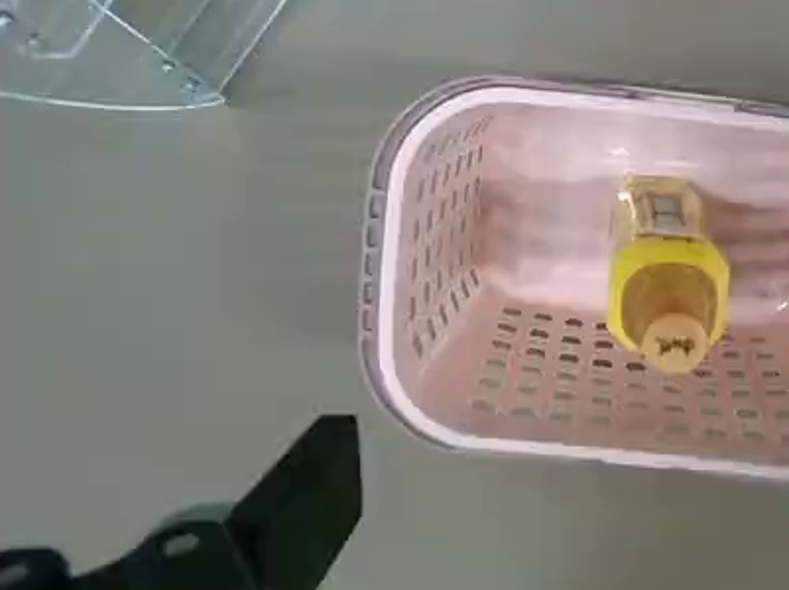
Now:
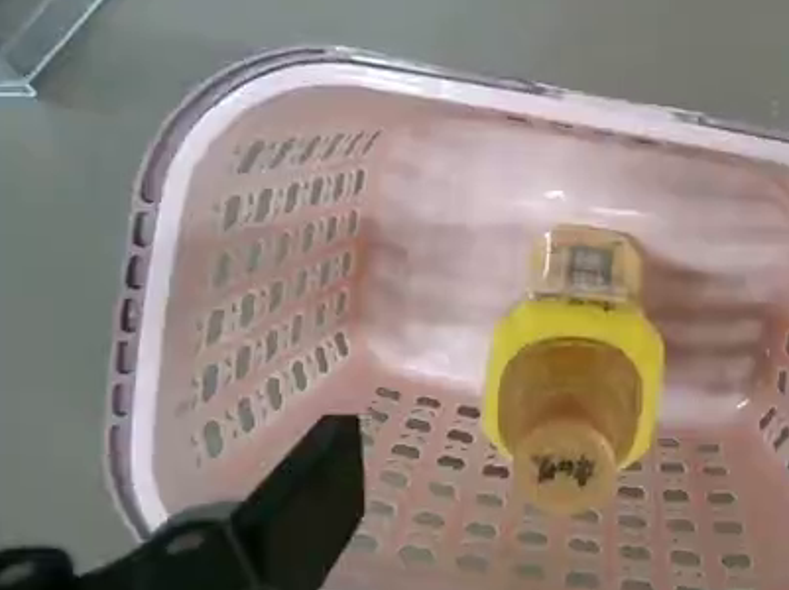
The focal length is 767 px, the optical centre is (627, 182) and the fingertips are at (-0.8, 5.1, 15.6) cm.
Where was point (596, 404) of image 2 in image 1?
[691, 303]
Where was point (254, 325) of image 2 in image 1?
[431, 267]
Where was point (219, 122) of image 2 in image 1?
[420, 134]
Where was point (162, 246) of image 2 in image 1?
[391, 220]
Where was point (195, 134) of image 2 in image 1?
[407, 143]
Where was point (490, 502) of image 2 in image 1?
[603, 382]
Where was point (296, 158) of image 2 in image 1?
[449, 146]
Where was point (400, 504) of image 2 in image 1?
[541, 386]
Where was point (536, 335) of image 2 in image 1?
[643, 262]
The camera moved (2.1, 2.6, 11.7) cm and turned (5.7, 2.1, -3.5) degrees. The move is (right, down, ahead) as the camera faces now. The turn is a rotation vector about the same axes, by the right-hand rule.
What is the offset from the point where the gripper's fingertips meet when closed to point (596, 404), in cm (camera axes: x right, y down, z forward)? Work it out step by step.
Same point in image 1: (691, 303)
Lens distortion: small
With the camera's turn undone = (691, 303) rotated by (-5.7, -2.1, 3.5) degrees = (654, 385)
Parallax in x = 654 − 596 = 58 px
Pixels from centre = 654 − 627 = 27 px
Depth = (focal length × move right − pixels from centre × move ahead) / parallax = (767 × 2.1 − 27 × 11.7) / 58 = (1610.7 − 315.9) / 58 = 1294.8 / 58 = 22.3 cm
Right of the camera = (x − centre x) × depth / focal length = (596 − 627) × 22.3 / 767 = -0.9 cm
Down from the camera = (y − centre y) × depth / focal length = (404 − 182) × 22.3 / 767 = 6.5 cm
From the fingertips = (right, down, depth) − fingertips = (-0.9, 6.5, 22.3) − (-0.8, 5.1, 15.6) = (-0.1, 1.4, 6.7) cm
If I closed now, would that point be between the fingertips? no
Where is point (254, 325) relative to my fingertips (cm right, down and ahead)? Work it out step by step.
Same point in image 1: (431, 267)
Lens distortion: small
With the camera's turn undone = (431, 267) rotated by (-5.7, -2.1, 3.5) degrees = (390, 333)
Parallax in x = 390 − 254 = 136 px
Pixels from centre = 390 − 627 = -237 px
Depth = (focal length × move right − pixels from centre × move ahead) / parallax = (767 × 2.1 − (-237) × 11.7) / 136 = (1610.7 − (-2772.9)) / 136 = 4383.6 / 136 = 32.2 cm
Right of the camera ≈ -15.8 cm
Down from the camera ≈ 6.1 cm
From the fingertips = (right, down, depth) − fingertips = (-15.8, 6.1, 32.2) − (-0.8, 5.1, 15.6) = (-15.0, 1.0, 16.6) cm
If I closed now, would that point be between the fingertips? no
